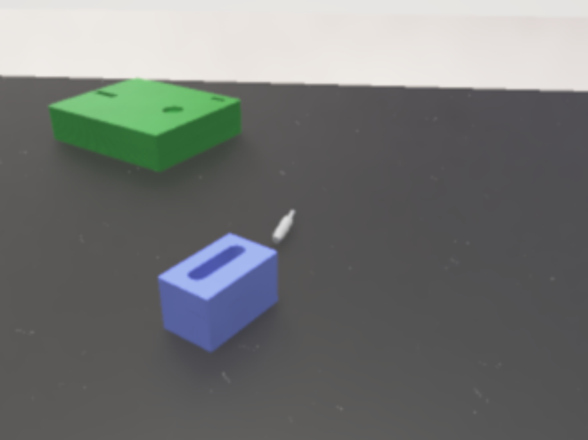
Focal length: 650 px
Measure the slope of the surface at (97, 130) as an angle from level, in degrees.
90 deg

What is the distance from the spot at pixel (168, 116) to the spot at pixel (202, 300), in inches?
13.6 in

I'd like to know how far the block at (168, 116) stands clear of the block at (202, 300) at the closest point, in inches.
8.7 in

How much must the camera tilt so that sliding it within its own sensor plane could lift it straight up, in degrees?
28 deg

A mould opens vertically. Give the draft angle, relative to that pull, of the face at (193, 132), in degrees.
1 deg

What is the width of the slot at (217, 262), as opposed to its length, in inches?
0.5 in

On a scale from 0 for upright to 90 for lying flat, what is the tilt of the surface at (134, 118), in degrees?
89 deg

